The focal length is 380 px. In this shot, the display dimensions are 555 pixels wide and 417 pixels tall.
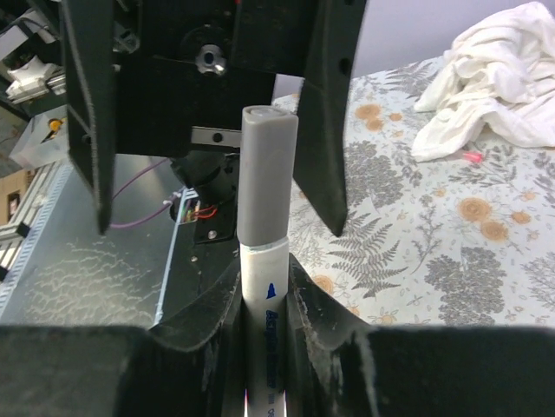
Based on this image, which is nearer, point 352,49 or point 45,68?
point 352,49

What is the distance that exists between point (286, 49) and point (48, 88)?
1.376m

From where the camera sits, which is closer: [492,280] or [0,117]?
[492,280]

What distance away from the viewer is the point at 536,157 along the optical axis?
0.538 m

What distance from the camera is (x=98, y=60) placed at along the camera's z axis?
0.142 meters

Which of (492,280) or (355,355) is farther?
(492,280)

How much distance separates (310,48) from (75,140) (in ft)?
0.412

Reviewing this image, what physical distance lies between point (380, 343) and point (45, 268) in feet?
2.685

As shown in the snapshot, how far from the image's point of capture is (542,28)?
1.882ft

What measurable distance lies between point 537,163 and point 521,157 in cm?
2.2

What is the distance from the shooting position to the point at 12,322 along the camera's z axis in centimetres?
64.5

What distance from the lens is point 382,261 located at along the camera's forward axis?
20.06 inches

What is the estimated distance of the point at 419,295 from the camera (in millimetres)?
466

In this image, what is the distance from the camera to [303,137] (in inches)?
7.62

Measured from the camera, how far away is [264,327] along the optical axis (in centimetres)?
9.7

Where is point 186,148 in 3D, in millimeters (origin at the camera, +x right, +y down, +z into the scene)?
(-50, -33, 207)

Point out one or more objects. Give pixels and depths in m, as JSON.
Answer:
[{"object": "white cloth", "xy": [503, 69], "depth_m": 0.558}]

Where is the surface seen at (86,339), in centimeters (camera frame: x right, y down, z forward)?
(-1.7, 1.2, 3.3)
